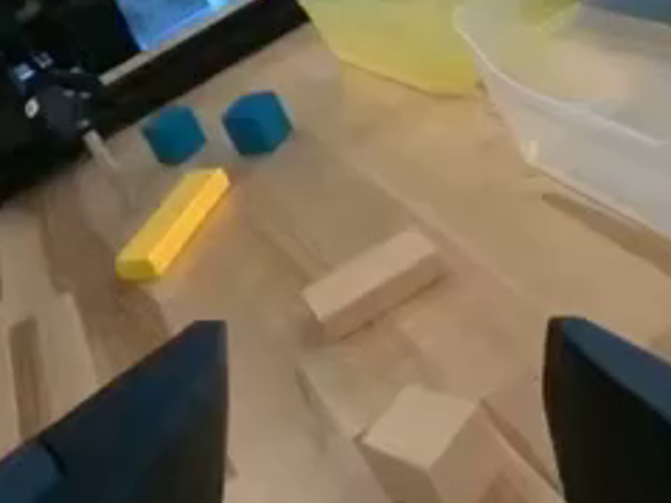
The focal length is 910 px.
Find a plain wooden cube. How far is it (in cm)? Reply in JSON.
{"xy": [428, 439], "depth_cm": 29.2}
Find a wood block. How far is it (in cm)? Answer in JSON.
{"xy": [391, 271], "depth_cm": 40.6}
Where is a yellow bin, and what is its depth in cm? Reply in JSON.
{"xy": [391, 40], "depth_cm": 57.2}
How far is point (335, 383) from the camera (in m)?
0.38
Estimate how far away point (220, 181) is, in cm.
57.0
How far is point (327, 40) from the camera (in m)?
0.68
